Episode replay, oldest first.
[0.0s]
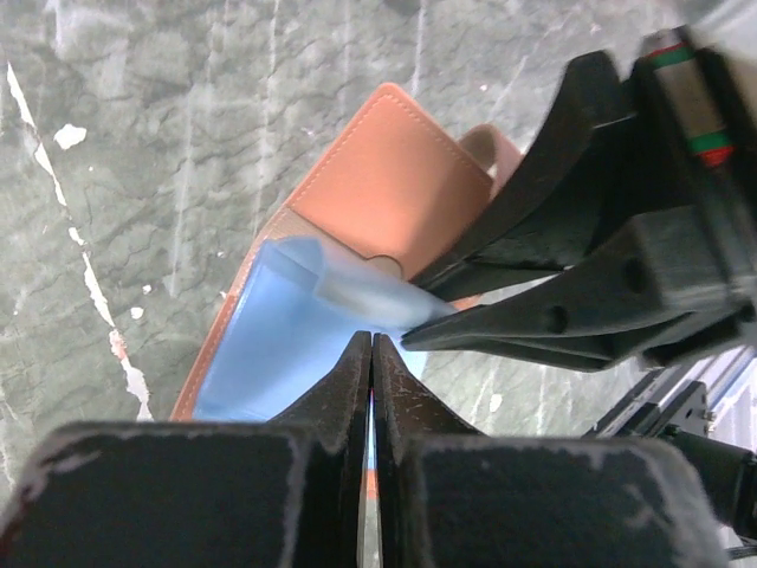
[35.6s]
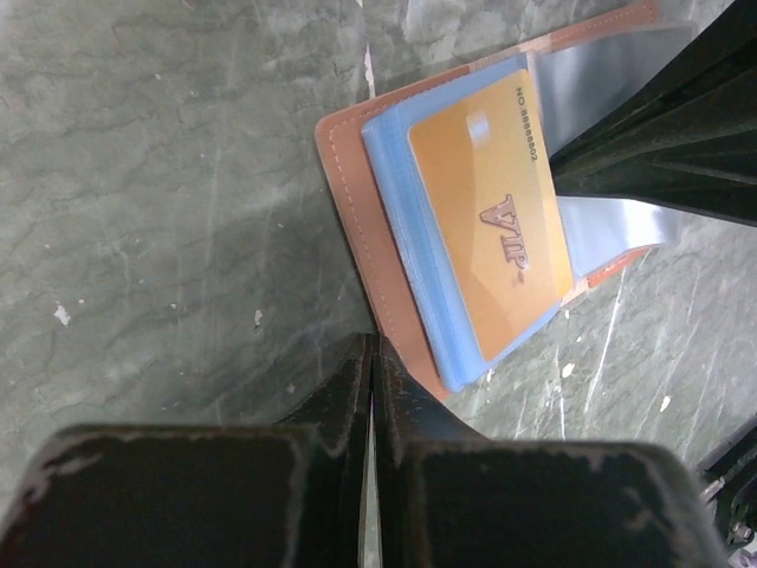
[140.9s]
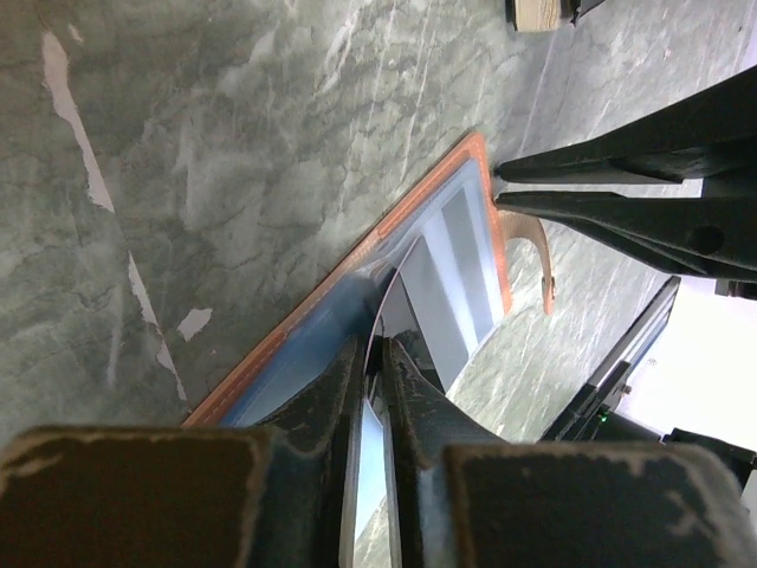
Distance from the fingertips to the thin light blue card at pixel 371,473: 2.8 inches.
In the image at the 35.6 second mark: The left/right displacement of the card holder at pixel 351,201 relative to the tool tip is 0.4 inches to the left.
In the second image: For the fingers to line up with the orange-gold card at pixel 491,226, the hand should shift 1.4 inches to the right.
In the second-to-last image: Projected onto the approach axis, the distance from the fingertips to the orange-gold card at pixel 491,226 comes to 1.2 inches.
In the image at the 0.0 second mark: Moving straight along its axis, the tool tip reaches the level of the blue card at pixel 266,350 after 0.5 inches.
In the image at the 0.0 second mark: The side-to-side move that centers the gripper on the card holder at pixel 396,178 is 0.2 inches to the right.
